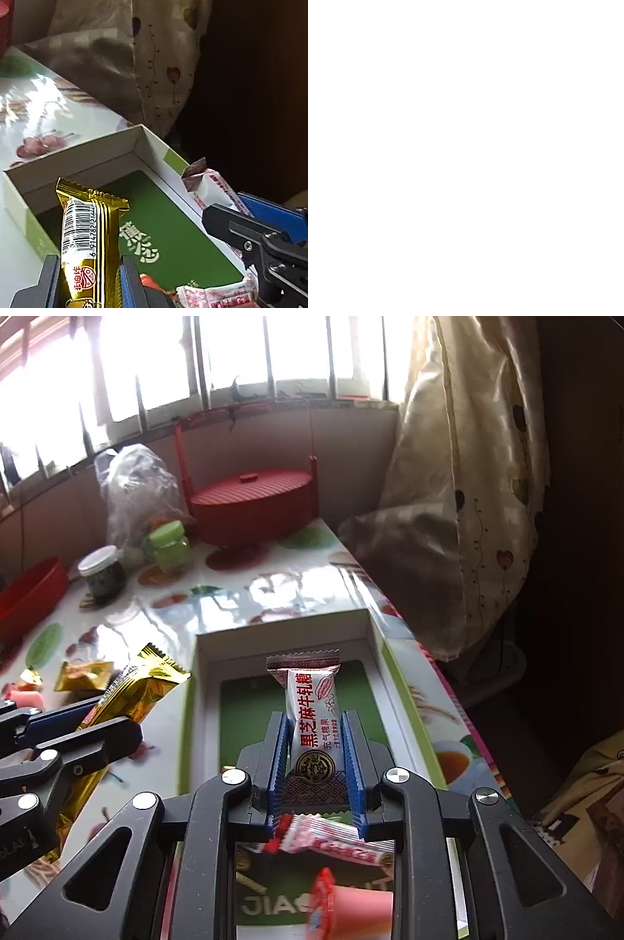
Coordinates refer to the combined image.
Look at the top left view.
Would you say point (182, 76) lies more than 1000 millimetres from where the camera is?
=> No
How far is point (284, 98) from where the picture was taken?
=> 846 millimetres
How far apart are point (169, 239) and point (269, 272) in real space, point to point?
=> 142 millimetres
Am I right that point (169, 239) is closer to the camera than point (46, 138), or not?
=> Yes
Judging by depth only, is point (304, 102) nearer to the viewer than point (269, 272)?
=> No
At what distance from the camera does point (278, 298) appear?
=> 96 millimetres
